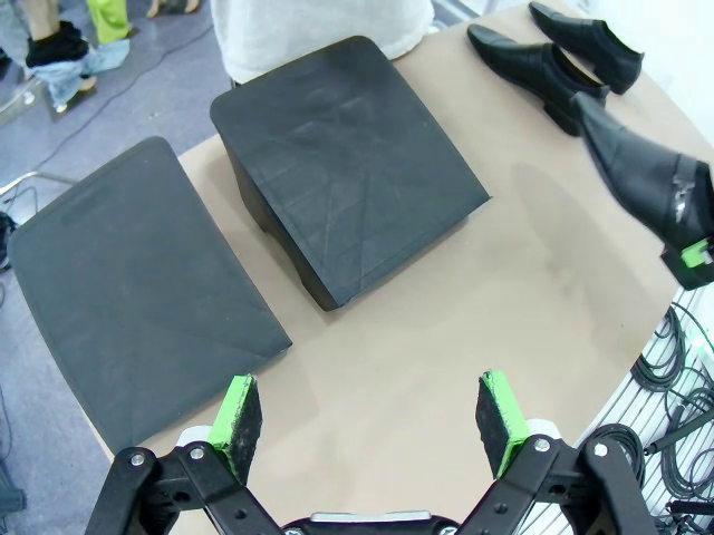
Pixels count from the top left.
I want to know how far the surface at x=693, y=181 is from the camera. Tell me briefly.
=> About 0.30 metres.
I want to know how far the surface at x=254, y=333 is from the camera. Tell me briefly.
=> About 0.36 metres.
I want to know how far the surface at x=666, y=504 is from the camera. Tell me briefly.
=> About 0.50 metres.
I want to know how far the surface at x=326, y=215 is from the camera. Tell me briefly.
=> About 0.39 metres.
I want to know how far the surface at x=509, y=30 is from the camera. Tell me briefly.
=> About 0.64 metres.
